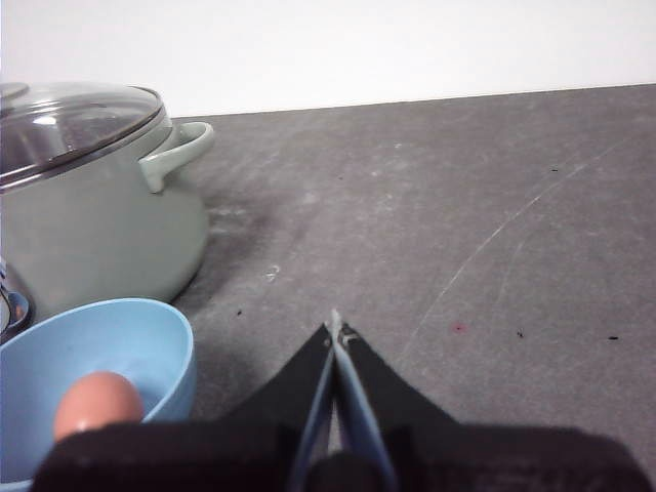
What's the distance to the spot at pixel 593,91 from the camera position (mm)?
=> Around 669 millimetres.
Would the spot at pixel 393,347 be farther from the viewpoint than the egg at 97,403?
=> Yes.
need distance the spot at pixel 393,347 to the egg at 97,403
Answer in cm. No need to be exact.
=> Around 17 centimetres.
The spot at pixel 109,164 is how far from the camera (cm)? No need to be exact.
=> Around 28 centimetres.
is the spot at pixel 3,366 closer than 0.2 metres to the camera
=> No.
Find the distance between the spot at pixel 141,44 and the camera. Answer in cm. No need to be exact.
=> Around 80 centimetres.
